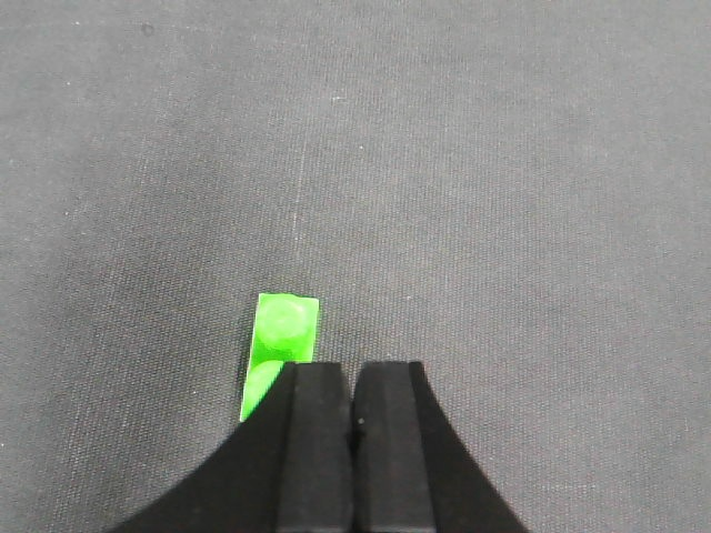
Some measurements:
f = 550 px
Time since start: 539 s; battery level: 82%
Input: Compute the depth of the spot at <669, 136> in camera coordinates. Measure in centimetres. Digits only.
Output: 35.1
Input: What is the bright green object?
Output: a small toy block
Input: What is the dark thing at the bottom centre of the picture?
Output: a black gripper
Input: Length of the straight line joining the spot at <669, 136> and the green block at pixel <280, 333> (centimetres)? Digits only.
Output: 27.8
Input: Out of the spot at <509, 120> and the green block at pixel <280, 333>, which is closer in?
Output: green block at pixel <280, 333>
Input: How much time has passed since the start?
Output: 539 s have passed since the start.
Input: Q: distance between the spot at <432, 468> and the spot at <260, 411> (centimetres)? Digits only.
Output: 3.1
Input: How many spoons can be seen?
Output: none
